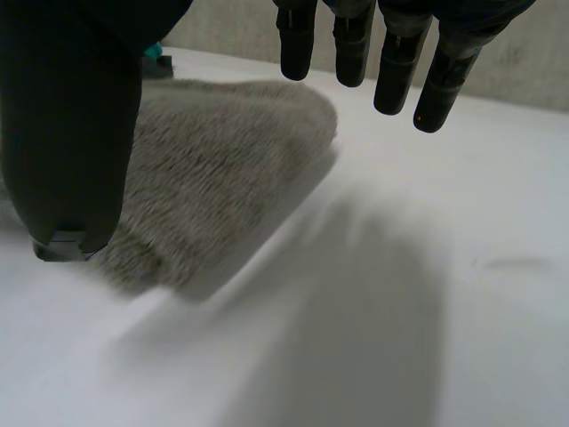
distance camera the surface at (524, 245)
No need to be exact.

Roughly 210 millimeters.

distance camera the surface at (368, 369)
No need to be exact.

Roughly 133 millimeters.

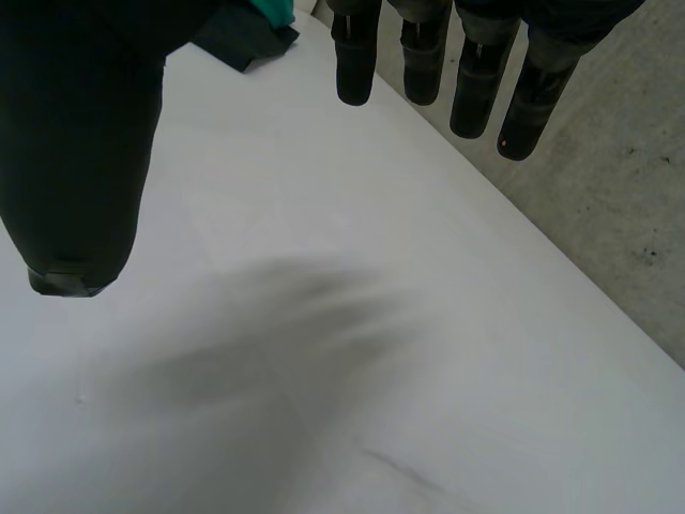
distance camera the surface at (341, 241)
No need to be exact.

Roughly 306 millimeters.

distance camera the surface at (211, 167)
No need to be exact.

Roughly 288 millimeters.

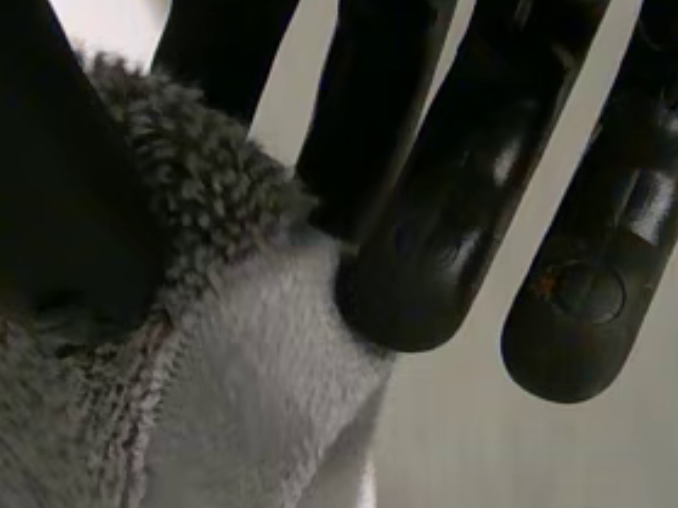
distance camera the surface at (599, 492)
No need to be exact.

Roughly 620 millimeters.

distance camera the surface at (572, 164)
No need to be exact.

Roughly 587 millimeters.

